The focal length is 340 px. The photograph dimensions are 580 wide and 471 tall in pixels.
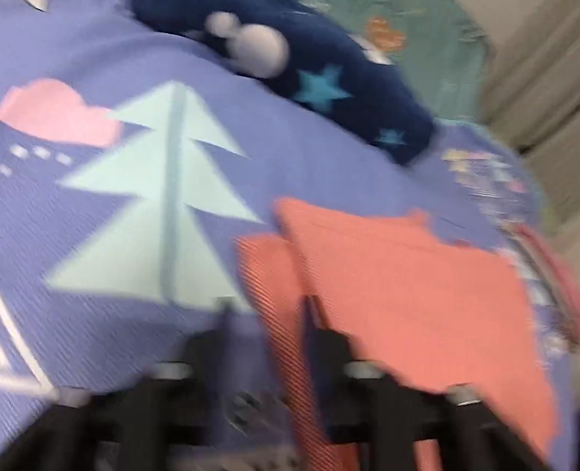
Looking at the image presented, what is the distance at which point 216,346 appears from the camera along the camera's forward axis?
96 mm

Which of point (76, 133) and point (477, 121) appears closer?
point (76, 133)

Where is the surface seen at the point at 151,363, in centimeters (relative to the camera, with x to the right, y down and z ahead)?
(-4.7, 4.5, 10.3)

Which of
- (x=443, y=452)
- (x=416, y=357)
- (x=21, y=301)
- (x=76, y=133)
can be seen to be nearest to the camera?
(x=443, y=452)

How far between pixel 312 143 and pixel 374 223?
8.5 cm

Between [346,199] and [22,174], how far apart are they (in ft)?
0.68

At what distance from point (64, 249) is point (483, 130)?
1.41 metres

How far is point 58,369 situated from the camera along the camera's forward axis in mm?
83

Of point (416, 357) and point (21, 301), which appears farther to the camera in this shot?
point (416, 357)

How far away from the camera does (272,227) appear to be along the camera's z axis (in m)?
0.18

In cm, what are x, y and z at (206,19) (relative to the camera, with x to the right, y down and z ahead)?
(-8.1, -21.7, 27.9)

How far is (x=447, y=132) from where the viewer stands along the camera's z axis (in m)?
0.89

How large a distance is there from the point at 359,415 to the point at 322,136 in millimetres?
244

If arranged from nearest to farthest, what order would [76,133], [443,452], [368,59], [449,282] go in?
[443,452] → [76,133] → [449,282] → [368,59]

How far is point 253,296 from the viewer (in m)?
0.14

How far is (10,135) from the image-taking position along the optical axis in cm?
11.1

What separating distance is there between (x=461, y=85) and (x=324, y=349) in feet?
4.44

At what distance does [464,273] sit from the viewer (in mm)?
284

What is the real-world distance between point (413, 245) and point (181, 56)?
0.785ft

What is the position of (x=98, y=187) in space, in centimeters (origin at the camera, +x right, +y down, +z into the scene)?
(-8.4, -2.1, 12.9)

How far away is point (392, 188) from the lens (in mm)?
309

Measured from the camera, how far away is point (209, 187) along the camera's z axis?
16.8 cm

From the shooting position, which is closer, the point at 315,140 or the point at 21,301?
the point at 21,301
